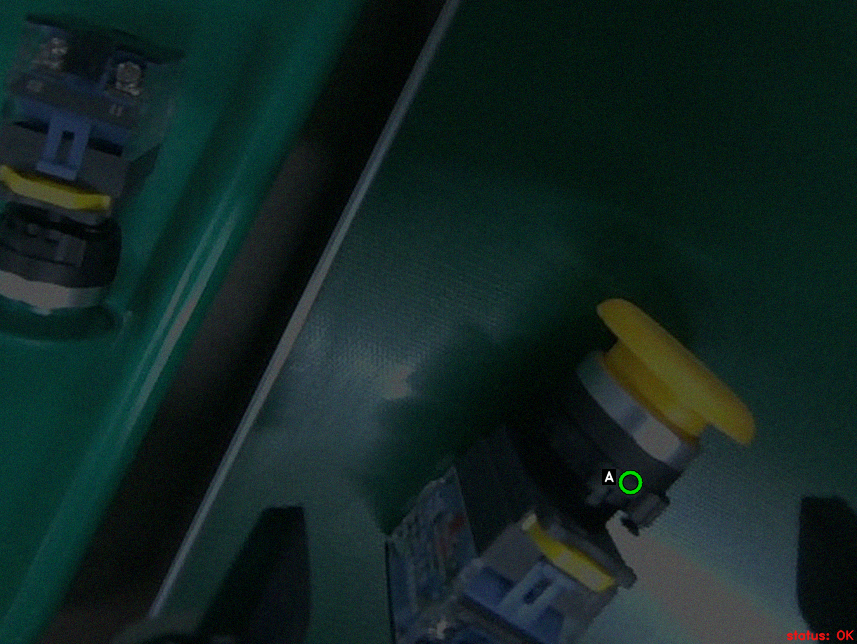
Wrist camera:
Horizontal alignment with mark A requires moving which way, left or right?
right

